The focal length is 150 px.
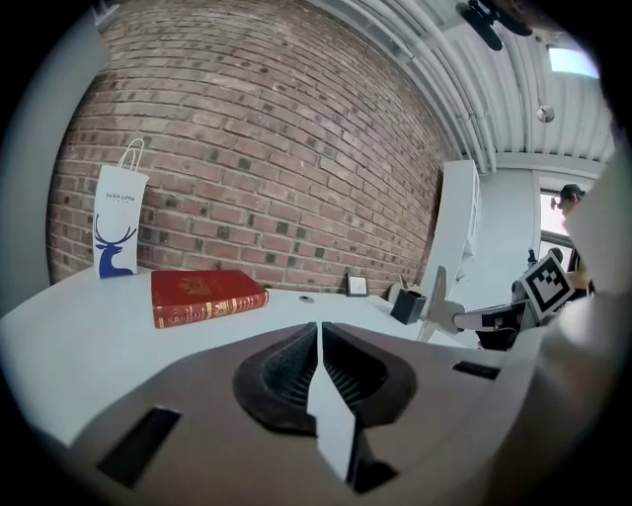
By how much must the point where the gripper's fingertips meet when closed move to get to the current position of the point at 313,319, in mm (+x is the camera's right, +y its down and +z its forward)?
(-14, 139, 289)

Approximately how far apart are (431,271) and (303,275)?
98.2cm

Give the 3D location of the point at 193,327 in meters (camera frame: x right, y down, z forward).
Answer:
(-0.234, 0.146, 0.219)

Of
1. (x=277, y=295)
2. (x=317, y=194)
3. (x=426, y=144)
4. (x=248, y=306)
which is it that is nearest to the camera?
(x=248, y=306)

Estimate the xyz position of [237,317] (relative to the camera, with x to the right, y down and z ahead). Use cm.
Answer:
(-17.9, 15.2, 30.4)

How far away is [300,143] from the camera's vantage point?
1.553 feet

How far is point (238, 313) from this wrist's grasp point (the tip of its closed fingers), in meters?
0.300

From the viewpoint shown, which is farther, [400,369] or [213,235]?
[213,235]

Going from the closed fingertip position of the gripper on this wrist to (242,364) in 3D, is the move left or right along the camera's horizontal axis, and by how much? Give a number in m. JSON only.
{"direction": "left", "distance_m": 0.040}

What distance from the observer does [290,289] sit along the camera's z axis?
0.578 meters

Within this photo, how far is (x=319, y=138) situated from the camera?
0.499 m

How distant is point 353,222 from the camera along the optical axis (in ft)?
2.138

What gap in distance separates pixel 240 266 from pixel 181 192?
1.000 feet

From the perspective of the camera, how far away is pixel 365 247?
0.720 m

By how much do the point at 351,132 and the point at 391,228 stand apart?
538 mm

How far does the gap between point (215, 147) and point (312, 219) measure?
0.414 m

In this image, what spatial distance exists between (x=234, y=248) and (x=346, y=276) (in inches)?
19.40

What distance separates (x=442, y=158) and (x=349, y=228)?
1342 mm

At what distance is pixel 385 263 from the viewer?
0.824 meters

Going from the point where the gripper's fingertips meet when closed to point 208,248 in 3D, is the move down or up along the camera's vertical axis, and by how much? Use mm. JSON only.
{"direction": "up", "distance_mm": 63}

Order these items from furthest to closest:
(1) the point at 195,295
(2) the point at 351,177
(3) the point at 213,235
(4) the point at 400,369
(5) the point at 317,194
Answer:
(2) the point at 351,177
(5) the point at 317,194
(3) the point at 213,235
(1) the point at 195,295
(4) the point at 400,369

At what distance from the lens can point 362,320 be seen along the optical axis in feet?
1.510

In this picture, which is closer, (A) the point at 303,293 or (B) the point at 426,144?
(A) the point at 303,293

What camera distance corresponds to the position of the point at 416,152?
31.05 inches

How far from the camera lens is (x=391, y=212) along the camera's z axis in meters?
0.762

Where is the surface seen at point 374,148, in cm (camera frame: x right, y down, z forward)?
(29.3, -51.1, 62.6)

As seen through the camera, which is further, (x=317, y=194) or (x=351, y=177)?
(x=351, y=177)
